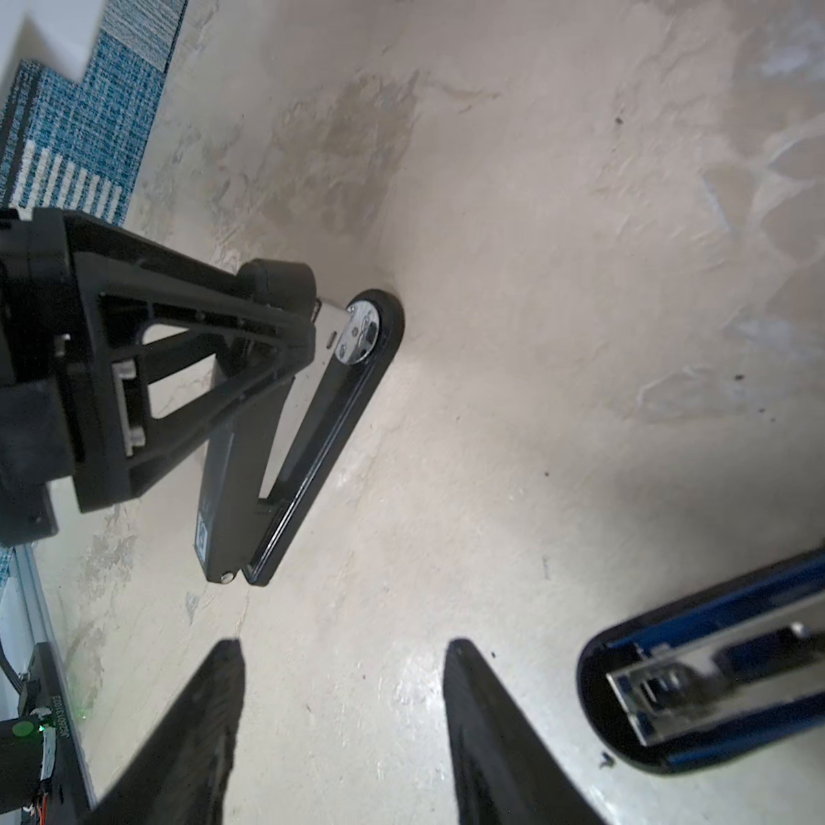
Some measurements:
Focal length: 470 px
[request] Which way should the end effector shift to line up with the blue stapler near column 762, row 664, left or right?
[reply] Right
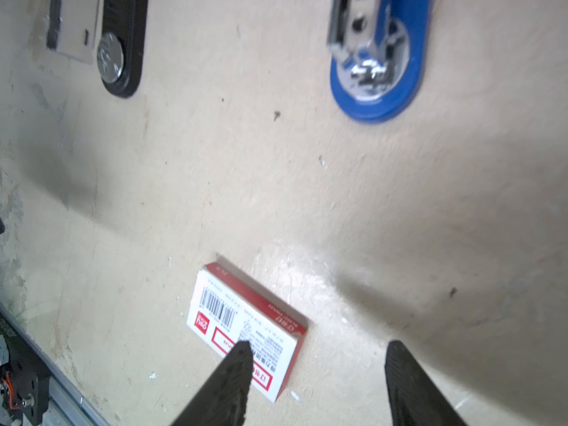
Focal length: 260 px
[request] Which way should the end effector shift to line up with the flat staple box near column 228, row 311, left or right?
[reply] Left
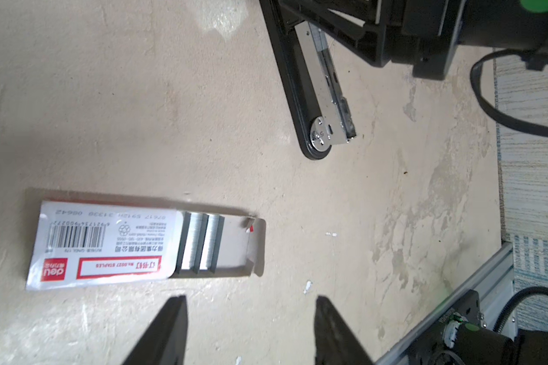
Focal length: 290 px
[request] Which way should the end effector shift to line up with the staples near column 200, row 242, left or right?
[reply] Left
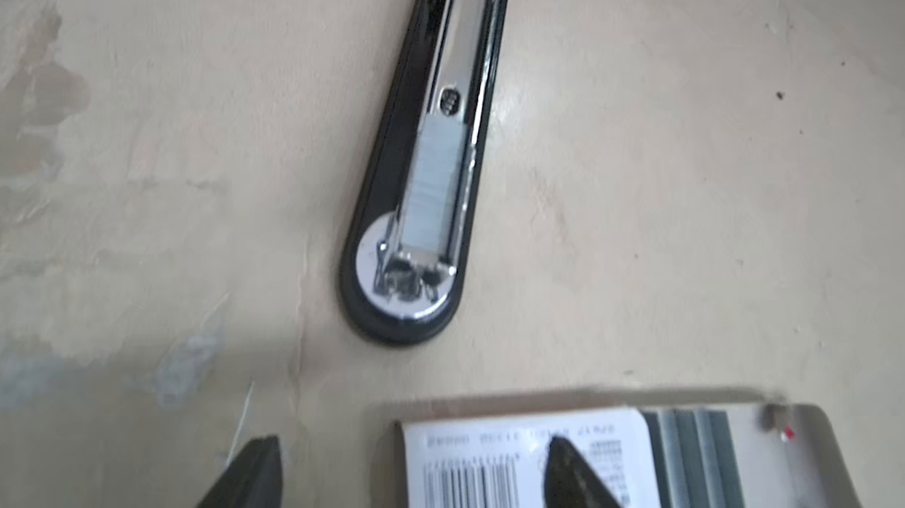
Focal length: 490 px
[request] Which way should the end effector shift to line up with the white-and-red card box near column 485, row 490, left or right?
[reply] Right
